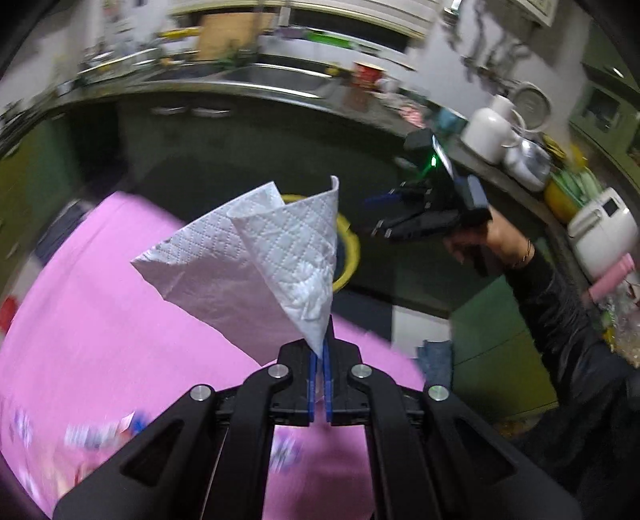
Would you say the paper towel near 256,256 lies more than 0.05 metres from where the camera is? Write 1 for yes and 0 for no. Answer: 1
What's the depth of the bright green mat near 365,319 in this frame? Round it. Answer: Not found.
